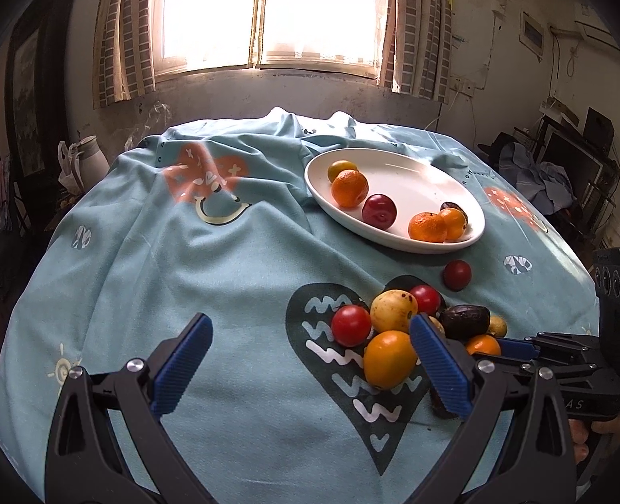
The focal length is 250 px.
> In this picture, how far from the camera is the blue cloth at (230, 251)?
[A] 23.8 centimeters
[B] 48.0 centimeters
[A]
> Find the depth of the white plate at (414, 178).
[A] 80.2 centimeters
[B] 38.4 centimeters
[B]
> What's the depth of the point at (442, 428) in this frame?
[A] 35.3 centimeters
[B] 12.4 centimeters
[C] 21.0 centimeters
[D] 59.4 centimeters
[B]
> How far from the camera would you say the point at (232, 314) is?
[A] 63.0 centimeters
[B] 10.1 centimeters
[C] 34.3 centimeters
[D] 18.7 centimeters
[D]
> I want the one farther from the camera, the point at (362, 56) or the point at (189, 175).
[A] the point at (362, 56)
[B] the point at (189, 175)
[A]
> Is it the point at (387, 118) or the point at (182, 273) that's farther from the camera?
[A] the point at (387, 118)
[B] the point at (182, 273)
[A]
